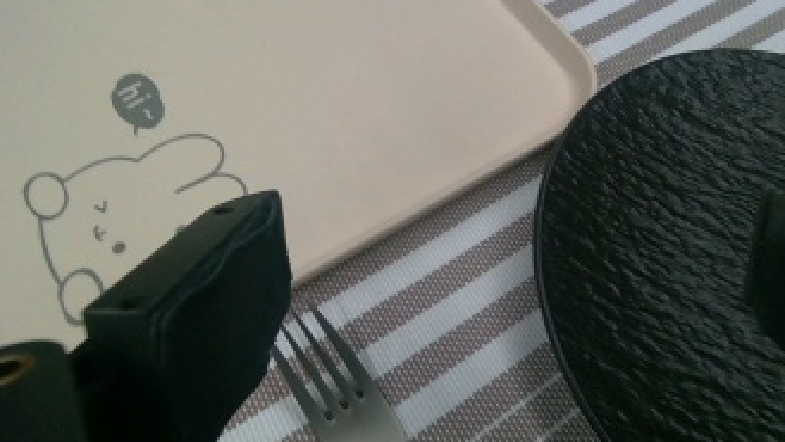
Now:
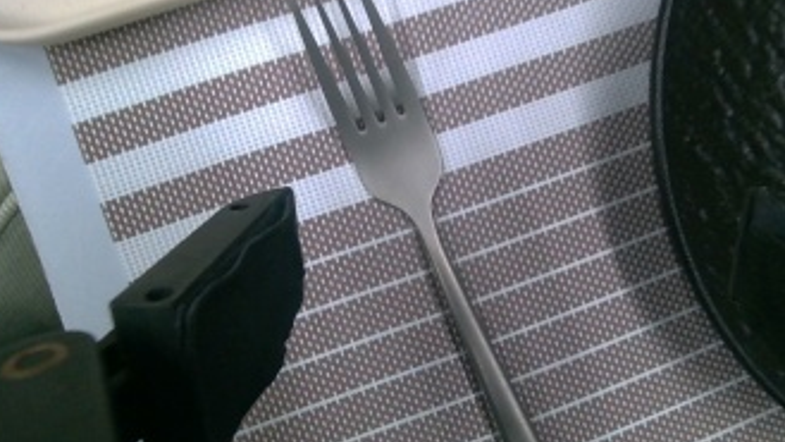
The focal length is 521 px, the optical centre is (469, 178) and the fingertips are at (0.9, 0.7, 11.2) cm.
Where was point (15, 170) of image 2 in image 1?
out of view
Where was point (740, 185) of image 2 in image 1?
[645, 382]
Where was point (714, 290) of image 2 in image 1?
out of view
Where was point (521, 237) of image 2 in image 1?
out of view
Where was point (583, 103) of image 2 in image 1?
[506, 349]
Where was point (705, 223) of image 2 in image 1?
[625, 423]
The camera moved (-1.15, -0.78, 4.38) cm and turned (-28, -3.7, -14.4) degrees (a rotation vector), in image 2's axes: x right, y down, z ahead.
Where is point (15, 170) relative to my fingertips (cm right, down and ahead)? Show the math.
Same point in image 1: out of view, so can't triangulate
Depth ≈ 13.9 cm
Right of the camera ≈ -12.3 cm
Down from the camera ≈ -0.2 cm
From the fingertips = (right, down, depth) − fingertips = (-12.3, -0.2, 13.9) − (0.9, 0.7, 11.2) = (-13.2, -0.9, 2.7) cm
Would the fingertips close on that exact spot? no
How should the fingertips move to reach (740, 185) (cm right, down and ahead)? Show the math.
Same point in image 1: (645, 382)
Lens distortion: small
Without the rotation = (645, 382) rotated by (28, 3.7, 14.4) degrees = (645, 160)
Parallax in x = 645 − 740 = -95 px
Pixels from centre = 645 − 469 = 176 px
Depth = (focal length × move right − pixels from centre × move ahead) ÷ parallax = (521 × (-1.15) − 176 × 4.38) ÷ (-95) = (-599.15 − 770.88) ÷ (-95) = -1370.03 ÷ (-95) = 14.4 cm
Right of the camera = (x − centre x) × depth ÷ focal length = (740 − 469) × 14.4 ÷ 521 = 7.5 cm
Down from the camera = (y − centre y) × depth ÷ focal length = (185 − 178) × 14.4 ÷ 521 = 0.2 cm
From the fingertips = (right, down, depth) − fingertips = (7.5, 0.2, 14.4) − (0.9, 0.7, 11.2) = (6.6, -0.5, 3.2) cm
Would the fingertips close on that exact spot? no
